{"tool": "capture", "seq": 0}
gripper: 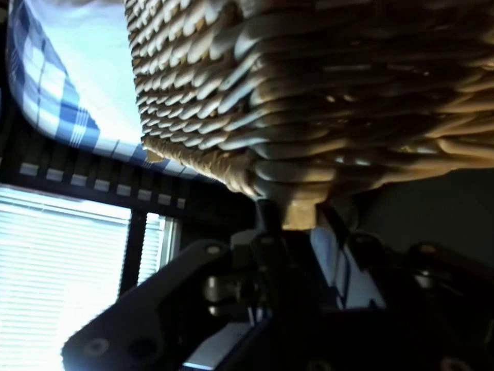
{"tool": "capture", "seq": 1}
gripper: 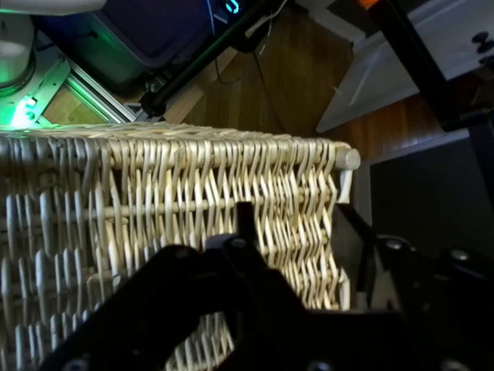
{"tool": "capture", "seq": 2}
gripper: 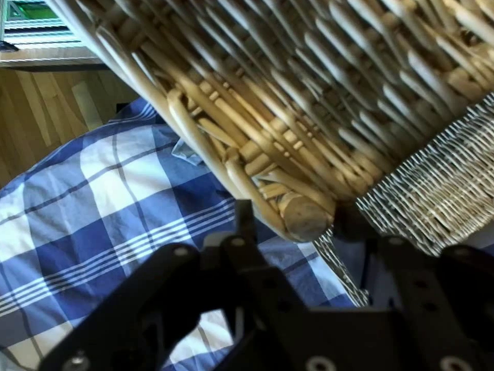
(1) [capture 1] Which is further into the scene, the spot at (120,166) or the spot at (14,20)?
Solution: The spot at (14,20)
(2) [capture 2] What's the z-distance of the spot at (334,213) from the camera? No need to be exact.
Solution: 0.2 m
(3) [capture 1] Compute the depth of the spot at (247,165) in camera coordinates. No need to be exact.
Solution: 0.3 m
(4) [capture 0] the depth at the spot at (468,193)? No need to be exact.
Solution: 1.4 m
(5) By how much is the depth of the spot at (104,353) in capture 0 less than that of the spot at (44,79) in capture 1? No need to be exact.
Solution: 0.6 m
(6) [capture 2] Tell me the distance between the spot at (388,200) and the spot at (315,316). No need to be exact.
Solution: 0.5 m
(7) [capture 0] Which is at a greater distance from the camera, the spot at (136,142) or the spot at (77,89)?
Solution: The spot at (136,142)
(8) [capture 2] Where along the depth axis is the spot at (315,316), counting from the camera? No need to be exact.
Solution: 0.1 m
